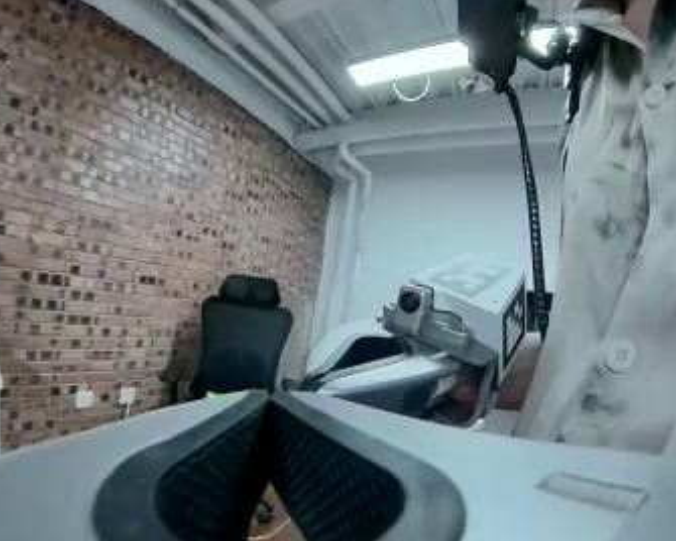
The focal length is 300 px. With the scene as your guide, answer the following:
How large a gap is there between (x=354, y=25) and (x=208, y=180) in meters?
1.440

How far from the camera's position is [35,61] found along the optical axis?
0.679 meters

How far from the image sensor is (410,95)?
2486mm

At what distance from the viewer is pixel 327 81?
2.366 m

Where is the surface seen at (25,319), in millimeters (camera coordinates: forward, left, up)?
(831, 1246, -238)

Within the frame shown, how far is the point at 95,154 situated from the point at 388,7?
6.233ft

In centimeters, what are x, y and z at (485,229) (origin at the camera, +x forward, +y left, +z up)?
(251.3, -122.2, 32.2)

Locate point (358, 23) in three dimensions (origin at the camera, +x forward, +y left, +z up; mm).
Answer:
(1714, -222, 1623)

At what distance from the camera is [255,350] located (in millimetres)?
1548

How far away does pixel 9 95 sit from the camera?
0.626 metres

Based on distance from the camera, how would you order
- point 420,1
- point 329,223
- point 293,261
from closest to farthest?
point 420,1
point 293,261
point 329,223

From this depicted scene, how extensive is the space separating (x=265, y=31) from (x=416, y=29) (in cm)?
103.9

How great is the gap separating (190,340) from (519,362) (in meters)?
1.809

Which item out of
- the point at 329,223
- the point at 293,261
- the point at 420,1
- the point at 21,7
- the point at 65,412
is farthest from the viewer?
the point at 329,223

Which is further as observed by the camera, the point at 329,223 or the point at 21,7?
the point at 329,223

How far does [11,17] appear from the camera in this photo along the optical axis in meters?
0.519

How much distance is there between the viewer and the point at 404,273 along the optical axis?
2699mm

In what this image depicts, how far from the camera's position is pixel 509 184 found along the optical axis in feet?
8.074

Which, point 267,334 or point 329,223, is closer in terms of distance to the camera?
point 267,334

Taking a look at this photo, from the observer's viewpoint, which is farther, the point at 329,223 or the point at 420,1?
the point at 329,223

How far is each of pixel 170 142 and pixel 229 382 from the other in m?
1.347

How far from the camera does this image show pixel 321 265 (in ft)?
10.519

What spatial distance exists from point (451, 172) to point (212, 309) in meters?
2.276
